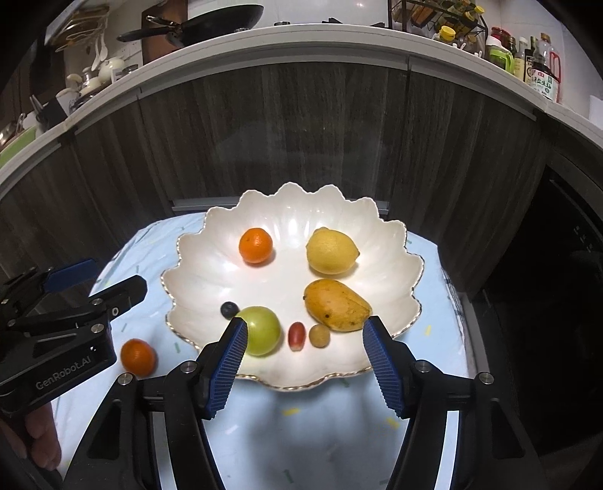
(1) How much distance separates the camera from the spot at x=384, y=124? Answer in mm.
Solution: 382 mm
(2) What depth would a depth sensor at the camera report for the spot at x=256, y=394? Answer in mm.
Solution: 199 mm
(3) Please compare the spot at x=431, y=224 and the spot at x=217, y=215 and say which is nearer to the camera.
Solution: the spot at x=217, y=215
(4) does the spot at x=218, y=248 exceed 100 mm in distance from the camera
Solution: yes
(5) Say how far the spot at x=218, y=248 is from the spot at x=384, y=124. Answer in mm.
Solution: 381 mm
